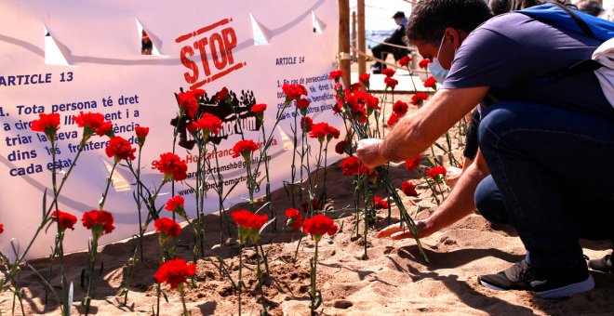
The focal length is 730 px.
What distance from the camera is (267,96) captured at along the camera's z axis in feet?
14.1

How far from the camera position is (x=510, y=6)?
3775 millimetres

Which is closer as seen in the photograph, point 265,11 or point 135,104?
point 135,104

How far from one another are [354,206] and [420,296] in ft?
3.82

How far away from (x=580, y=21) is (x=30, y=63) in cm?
219

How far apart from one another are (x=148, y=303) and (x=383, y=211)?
158 centimetres

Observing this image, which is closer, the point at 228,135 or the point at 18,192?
the point at 18,192

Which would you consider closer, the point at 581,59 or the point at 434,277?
the point at 581,59

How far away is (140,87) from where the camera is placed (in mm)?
3551

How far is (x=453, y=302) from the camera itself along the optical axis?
8.27 feet

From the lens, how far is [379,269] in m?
2.85

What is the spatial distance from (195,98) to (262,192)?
1390mm

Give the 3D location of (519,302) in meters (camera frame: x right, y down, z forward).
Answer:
(0.73, 0.50, 2.52)

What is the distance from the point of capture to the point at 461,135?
5.55 metres

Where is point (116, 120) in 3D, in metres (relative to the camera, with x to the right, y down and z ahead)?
(-0.90, -0.18, 3.44)

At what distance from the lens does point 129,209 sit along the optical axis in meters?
3.55

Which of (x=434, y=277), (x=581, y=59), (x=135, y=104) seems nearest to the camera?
(x=581, y=59)

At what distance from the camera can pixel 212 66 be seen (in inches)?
154

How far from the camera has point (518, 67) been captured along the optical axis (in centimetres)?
234

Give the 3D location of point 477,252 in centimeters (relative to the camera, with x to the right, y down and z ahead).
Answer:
(71, 39, 306)

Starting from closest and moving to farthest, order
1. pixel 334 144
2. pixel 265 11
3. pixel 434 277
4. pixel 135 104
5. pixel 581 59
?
pixel 581 59 → pixel 434 277 → pixel 135 104 → pixel 265 11 → pixel 334 144

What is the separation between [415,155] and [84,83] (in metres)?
1.63

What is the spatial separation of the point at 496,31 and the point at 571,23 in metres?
0.30
